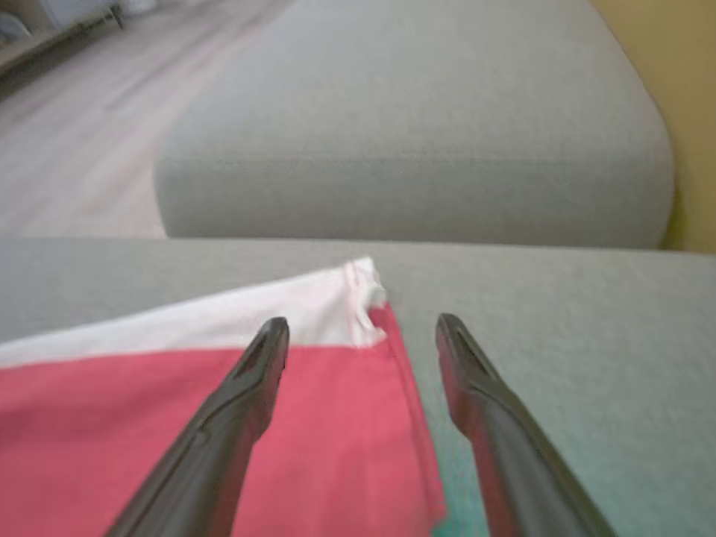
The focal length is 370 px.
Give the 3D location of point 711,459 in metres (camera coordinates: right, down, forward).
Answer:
(0.127, 0.068, 0.121)

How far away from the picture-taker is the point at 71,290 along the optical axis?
22.5cm

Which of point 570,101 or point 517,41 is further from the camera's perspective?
point 517,41

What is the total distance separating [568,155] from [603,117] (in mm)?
64

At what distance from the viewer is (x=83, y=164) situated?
46.85 inches

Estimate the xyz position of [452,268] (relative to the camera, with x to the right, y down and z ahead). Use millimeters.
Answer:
(54, 0, 211)

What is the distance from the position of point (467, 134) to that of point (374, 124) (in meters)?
0.090

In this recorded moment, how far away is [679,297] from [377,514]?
181 millimetres

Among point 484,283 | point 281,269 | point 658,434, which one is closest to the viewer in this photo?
point 658,434

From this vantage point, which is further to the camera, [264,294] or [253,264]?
[253,264]

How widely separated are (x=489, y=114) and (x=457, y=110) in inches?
1.18

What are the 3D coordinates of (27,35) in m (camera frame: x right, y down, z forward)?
(-1.766, -1.252, 1.960)

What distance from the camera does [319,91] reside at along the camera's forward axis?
1.369ft

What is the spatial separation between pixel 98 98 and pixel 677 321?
2038 millimetres

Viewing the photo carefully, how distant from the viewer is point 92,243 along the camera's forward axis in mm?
261

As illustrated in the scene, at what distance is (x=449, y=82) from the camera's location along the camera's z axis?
1.295ft

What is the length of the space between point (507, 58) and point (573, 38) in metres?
0.112

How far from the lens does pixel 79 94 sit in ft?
5.434

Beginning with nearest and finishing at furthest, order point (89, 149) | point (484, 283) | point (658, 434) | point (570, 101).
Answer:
point (658, 434), point (484, 283), point (570, 101), point (89, 149)

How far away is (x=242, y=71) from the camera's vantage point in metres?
0.503

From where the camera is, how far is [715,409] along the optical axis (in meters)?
0.134

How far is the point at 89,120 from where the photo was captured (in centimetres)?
143.0

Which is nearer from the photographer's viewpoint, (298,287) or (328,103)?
(298,287)
